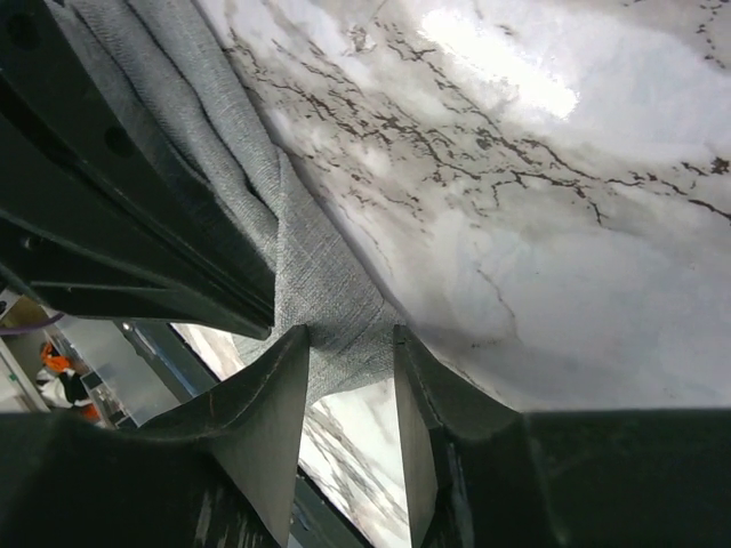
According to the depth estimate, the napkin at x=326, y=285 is 150 mm from the camera.
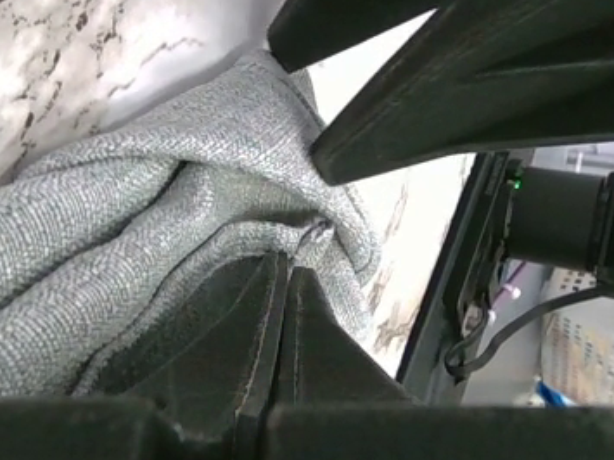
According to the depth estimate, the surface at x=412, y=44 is 119 mm from the camera.
